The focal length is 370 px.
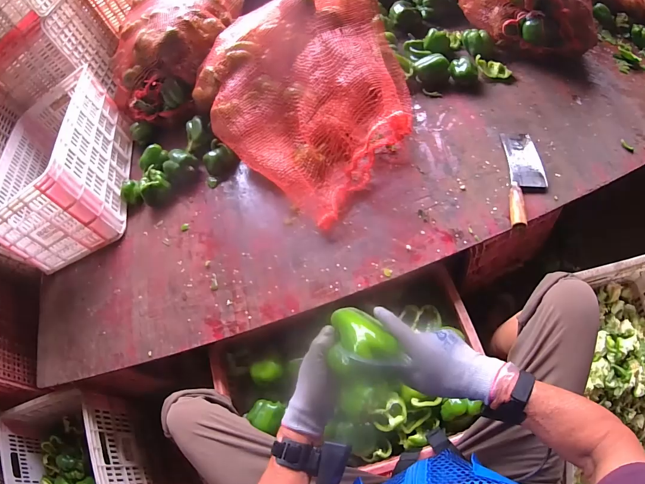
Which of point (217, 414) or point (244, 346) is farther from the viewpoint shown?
point (244, 346)

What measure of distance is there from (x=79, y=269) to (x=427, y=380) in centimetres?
89.5

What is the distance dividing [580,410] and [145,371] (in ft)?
3.166

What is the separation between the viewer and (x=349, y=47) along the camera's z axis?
27.12 inches

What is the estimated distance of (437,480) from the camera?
0.312 metres

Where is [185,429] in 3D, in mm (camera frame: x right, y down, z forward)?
(-211, 297, 496)

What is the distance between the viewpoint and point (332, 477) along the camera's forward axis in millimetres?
384

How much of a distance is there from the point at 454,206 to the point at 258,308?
41.6cm

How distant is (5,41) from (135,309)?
94.2cm

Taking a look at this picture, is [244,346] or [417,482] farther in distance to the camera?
[244,346]

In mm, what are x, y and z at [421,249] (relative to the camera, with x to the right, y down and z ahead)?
(177, 12, 639)

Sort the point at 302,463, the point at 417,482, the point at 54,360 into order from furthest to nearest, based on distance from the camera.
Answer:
the point at 54,360
the point at 302,463
the point at 417,482

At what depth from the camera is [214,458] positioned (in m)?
0.468

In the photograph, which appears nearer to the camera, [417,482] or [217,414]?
[417,482]

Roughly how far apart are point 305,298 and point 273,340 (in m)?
0.164

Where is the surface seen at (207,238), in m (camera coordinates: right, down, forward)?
(-0.250, -0.007, 0.773)

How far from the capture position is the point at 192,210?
0.819 m

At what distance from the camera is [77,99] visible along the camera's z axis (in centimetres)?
75.2

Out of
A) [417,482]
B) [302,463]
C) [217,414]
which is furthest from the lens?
[217,414]

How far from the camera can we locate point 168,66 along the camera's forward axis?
0.834 meters

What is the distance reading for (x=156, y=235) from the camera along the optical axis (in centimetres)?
80.8

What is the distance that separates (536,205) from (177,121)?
3.134ft

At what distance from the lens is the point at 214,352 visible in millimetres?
714
